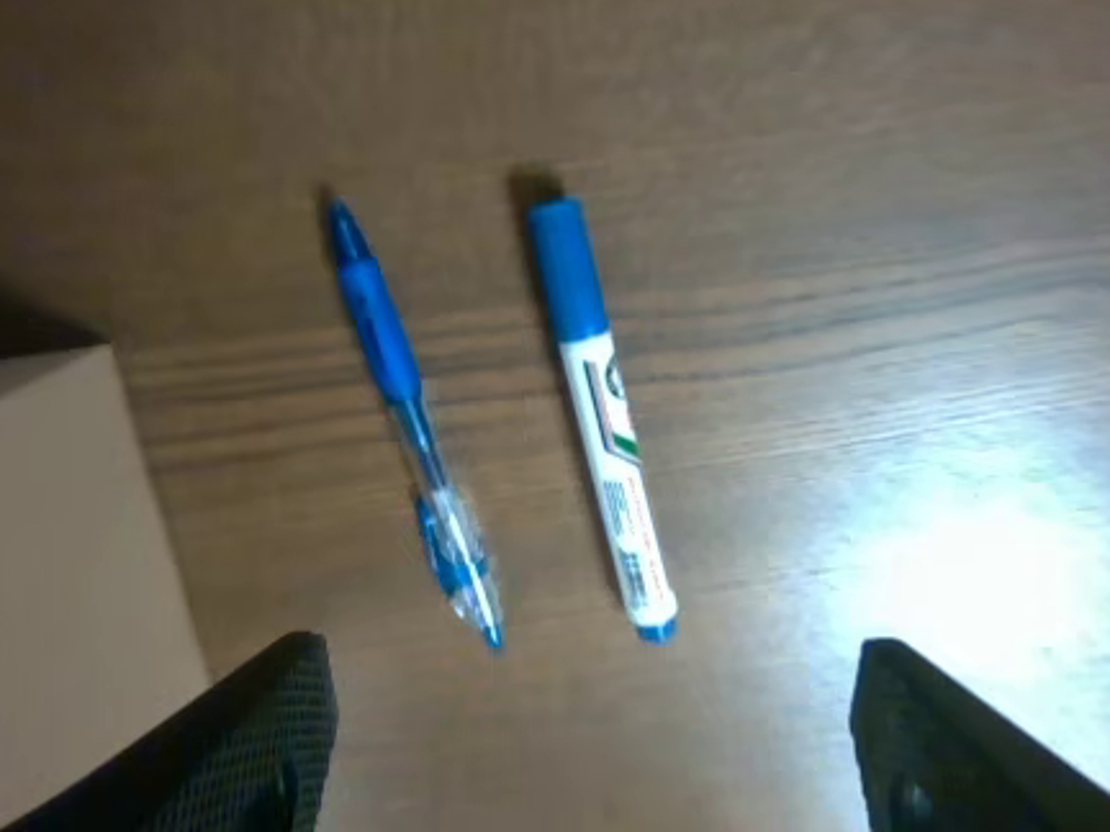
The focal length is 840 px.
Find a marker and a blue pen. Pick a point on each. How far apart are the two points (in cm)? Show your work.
Marker: pixel (566, 265), depth ~ 22.6 cm
Blue pen: pixel (458, 558), depth ~ 25.3 cm
Difference in the image plane ~ 9.2 cm
Depth difference = 25.3 - 22.6 = 2.7 cm
Straight-line distance = sqrt(difference in the image plane**2 + depth difference**2) = sqrt(9.2**2 + 2.7**2) = 9.6 cm
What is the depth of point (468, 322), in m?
0.241
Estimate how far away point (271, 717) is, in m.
0.077
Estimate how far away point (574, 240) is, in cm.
22.4
